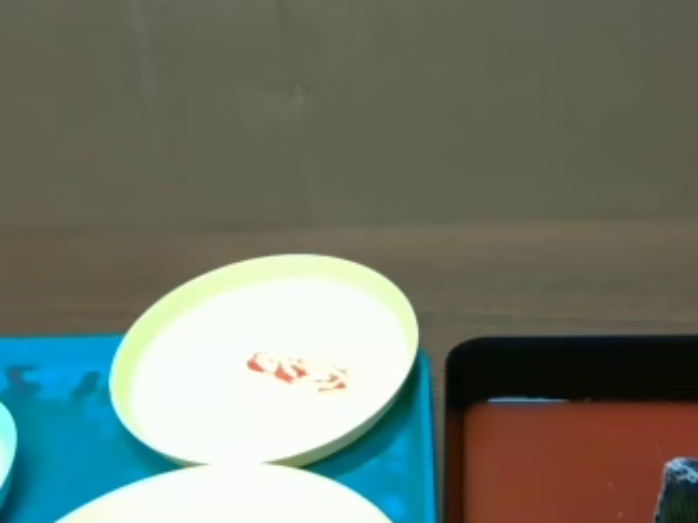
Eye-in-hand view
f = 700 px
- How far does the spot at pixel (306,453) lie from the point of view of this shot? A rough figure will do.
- 0.35 metres
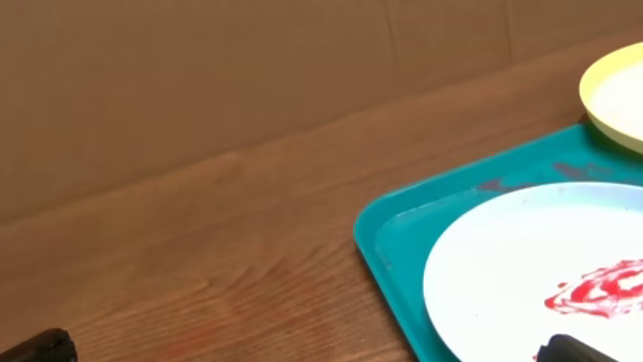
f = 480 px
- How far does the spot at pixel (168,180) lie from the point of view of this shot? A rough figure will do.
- 0.60 metres
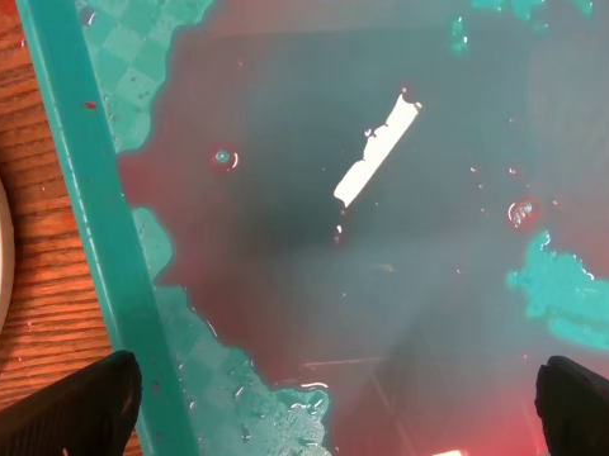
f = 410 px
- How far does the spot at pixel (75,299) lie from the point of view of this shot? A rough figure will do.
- 0.17 metres
